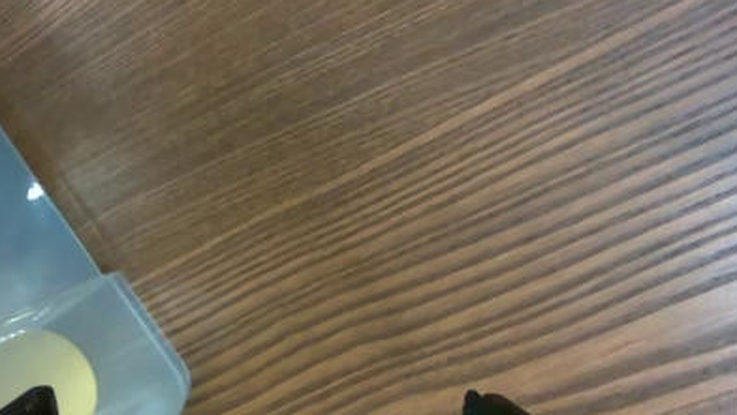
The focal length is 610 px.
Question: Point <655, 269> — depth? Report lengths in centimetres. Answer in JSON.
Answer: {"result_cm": 26}

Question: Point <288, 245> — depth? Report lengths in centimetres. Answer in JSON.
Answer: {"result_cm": 27}

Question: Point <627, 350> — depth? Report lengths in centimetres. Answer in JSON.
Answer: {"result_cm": 27}

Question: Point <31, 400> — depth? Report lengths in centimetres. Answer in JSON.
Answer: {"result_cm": 8}

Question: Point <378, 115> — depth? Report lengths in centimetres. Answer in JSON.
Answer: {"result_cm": 25}

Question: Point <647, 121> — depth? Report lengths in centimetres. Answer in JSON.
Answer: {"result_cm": 25}

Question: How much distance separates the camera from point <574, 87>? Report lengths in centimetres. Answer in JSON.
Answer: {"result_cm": 24}

